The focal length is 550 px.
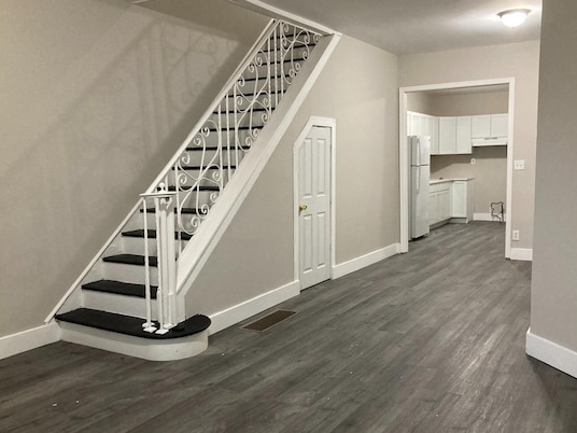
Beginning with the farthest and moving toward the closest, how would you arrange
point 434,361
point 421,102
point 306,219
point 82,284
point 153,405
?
point 421,102
point 306,219
point 82,284
point 434,361
point 153,405

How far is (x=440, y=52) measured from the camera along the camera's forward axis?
720 centimetres

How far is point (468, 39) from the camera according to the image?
6467 millimetres

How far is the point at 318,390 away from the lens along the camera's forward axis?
3.28m

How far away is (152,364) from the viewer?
3724 millimetres

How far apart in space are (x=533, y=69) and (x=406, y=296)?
3506 mm

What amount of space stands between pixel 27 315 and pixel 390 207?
490 cm

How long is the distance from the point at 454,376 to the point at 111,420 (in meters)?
2.08

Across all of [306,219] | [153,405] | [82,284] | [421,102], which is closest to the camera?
[153,405]

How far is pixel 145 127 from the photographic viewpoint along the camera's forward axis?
487 cm

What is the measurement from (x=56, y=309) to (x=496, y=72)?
579 centimetres

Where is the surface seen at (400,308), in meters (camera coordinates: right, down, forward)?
(1.03, 0.85, 4.99)

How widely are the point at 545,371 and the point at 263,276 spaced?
97.0 inches

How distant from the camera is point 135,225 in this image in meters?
4.82

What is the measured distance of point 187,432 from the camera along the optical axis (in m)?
2.79

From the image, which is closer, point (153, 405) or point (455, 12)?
point (153, 405)

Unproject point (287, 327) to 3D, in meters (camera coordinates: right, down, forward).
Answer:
(0.00, 0.92, 4.47)

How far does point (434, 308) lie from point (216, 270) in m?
2.03

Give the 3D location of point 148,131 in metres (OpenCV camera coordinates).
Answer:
(-1.25, -0.75, 4.90)

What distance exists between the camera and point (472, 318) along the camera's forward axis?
4657mm

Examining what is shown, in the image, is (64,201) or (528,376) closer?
(528,376)

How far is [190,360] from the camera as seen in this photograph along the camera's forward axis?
3.79 metres

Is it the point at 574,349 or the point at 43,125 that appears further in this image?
the point at 43,125
